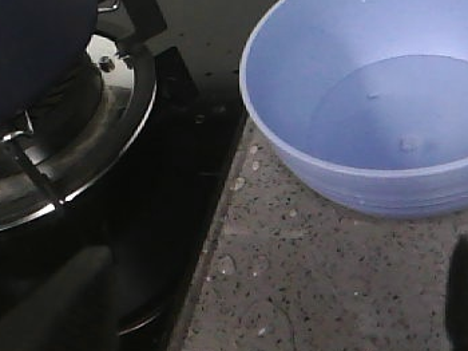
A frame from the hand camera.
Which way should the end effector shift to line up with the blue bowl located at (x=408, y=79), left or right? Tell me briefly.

Right, no doubt.

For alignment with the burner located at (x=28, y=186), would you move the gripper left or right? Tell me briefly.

Confirmed: left.

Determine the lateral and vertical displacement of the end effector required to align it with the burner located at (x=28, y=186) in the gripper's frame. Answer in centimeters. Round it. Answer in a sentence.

Aligning the claw with the burner located at (x=28, y=186) in gripper coordinates takes 14 centimeters left and 10 centimeters down.

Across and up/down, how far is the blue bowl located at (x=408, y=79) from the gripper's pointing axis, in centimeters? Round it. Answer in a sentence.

The gripper should go 7 centimeters right and 4 centimeters down.

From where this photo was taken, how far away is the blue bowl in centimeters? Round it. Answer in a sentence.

I'd say 36 centimeters.

